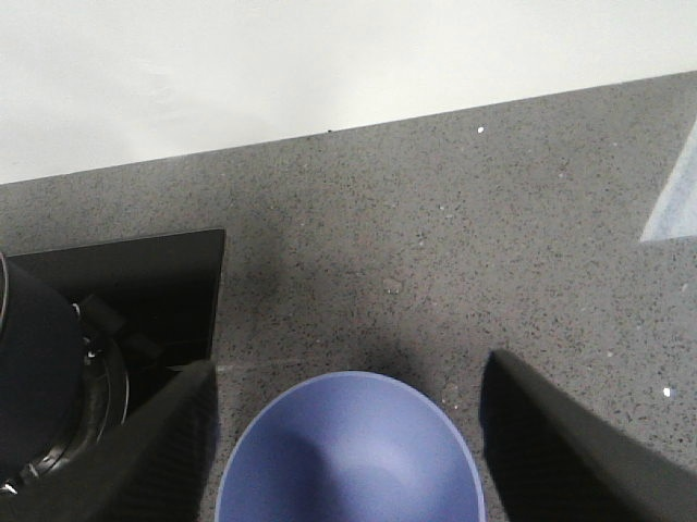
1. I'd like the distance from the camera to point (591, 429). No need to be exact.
Roughly 8 cm
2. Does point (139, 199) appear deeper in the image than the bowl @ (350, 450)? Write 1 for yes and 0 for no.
1
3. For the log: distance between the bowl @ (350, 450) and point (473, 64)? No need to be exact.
Roughly 35 cm
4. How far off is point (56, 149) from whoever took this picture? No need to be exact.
Roughly 56 cm
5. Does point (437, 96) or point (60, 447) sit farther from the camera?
Point (437, 96)
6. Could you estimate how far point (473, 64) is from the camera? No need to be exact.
Roughly 49 cm
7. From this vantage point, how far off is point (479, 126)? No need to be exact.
Roughly 51 cm
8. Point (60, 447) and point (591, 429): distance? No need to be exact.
Roughly 41 cm
